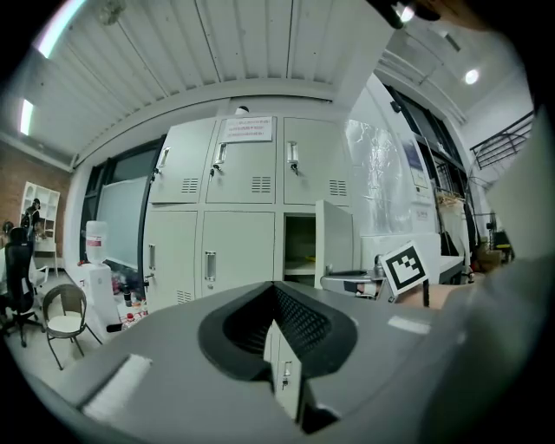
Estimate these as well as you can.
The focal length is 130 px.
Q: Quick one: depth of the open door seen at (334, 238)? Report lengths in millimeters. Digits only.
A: 319
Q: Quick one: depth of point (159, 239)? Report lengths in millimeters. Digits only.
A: 428
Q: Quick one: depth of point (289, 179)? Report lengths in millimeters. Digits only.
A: 468
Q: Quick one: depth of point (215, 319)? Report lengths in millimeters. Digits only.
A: 54
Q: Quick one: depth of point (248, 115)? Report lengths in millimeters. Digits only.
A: 510
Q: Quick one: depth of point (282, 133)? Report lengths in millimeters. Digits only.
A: 496
